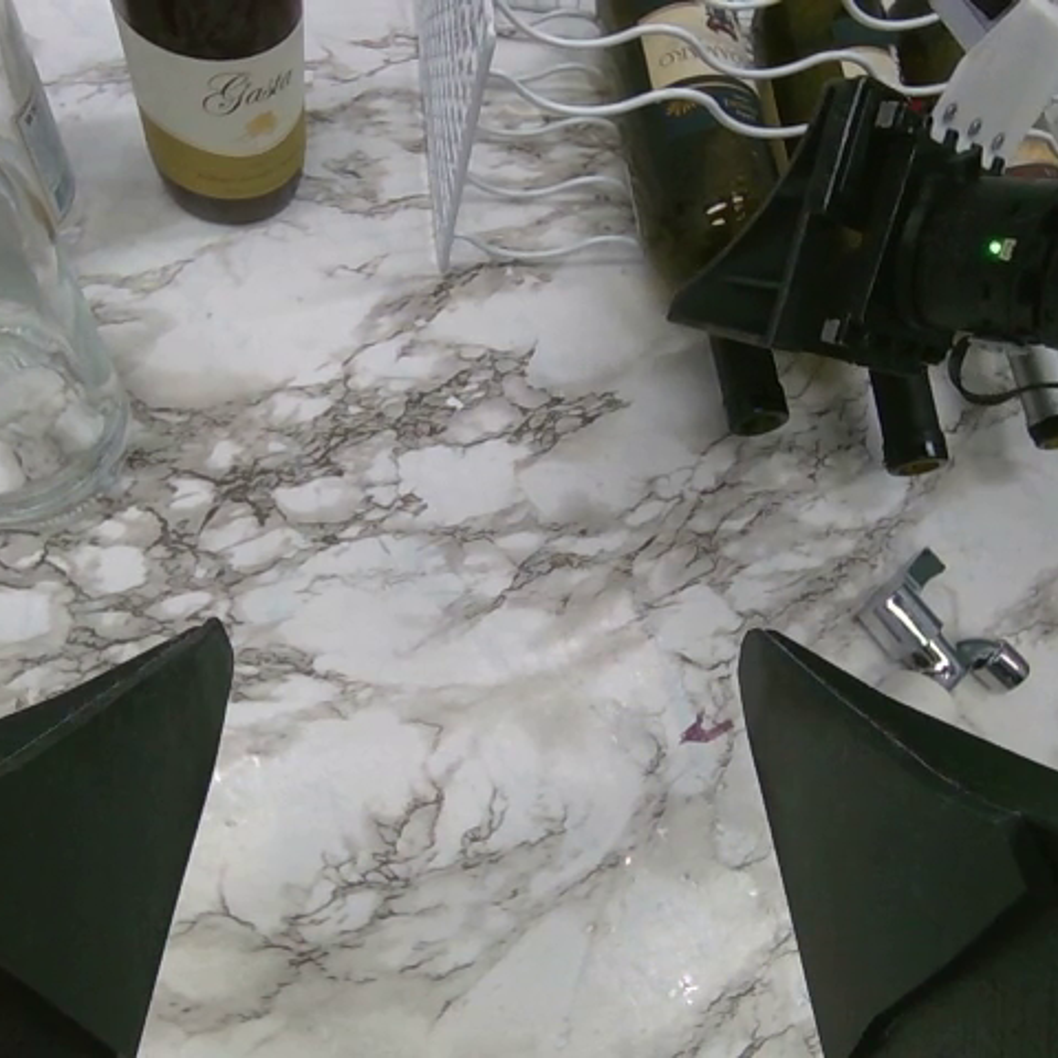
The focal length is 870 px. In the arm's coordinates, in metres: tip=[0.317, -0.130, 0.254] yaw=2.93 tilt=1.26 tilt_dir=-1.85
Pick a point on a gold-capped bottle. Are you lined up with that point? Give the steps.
Gold-capped bottle: at (214, 65)
Going straight down, the gripper lands at: (388, 789)
Error right in the image ≈ -0.092 m
Error up in the image ≈ 0.266 m
Image right, in the arm's axes = (cos(yaw), sin(yaw)) = (cos(2.93), sin(2.93)) = (-0.978, 0.210)
Image up, in the arm's axes = (-sin(yaw), cos(yaw)) = (-0.210, -0.978)
Move = error right × image right + error up × image up = -0.092 × (-0.978, 0.210) + 0.266 × (-0.210, -0.978) = (0.034, -0.279) m
New position = tip + move = (0.317, -0.130) + (0.034, -0.279) = (0.351, -0.409) m
Length of the move = √(0.034² + (-0.279)²) = 0.281 m
Lined up (within 0.02 m)? 0.281 ≥ 0.02, so no
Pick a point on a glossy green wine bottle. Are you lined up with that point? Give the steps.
Glossy green wine bottle: at (909, 441)
Going straight down, the gripper lands at: (388, 789)
Error right in the image ≈ 0.244 m
Error up in the image ≈ 0.165 m
Image right, in the arm's axes = (cos(yaw), sin(yaw)) = (cos(2.93), sin(2.93)) = (-0.978, 0.210)
Image up, in the arm's axes = (-sin(yaw), cos(yaw)) = (-0.210, -0.978)
Move = error right × image right + error up × image up = 0.244 × (-0.978, 0.210) + 0.165 × (-0.210, -0.978) = (-0.273, -0.110) m
New position = tip + move = (0.317, -0.130) + (-0.273, -0.110) = (0.044, -0.240) m
Length of the move = √((-0.273)² + (-0.110)²) = 0.294 m
Lined up (within 0.02 m)? 0.294 ≥ 0.02, so no
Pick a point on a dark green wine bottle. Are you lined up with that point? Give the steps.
Dark green wine bottle: at (704, 177)
Going straight down, the gripper lands at: (388, 789)
Error right in the image ≈ 0.132 m
Error up in the image ≈ 0.283 m
Image right, in the arm's axes = (cos(yaw), sin(yaw)) = (cos(2.93), sin(2.93)) = (-0.978, 0.210)
Image up, in the arm's axes = (-sin(yaw), cos(yaw)) = (-0.210, -0.978)
Move = error right × image right + error up × image up = 0.132 × (-0.978, 0.210) + 0.283 × (-0.210, -0.978) = (-0.189, -0.249) m
New position = tip + move = (0.317, -0.130) + (-0.189, -0.249) = (0.128, -0.379) m
Length of the move = √((-0.189)² + (-0.249)²) = 0.313 m
Lined up (within 0.02 m)? 0.313 ≥ 0.02, so no
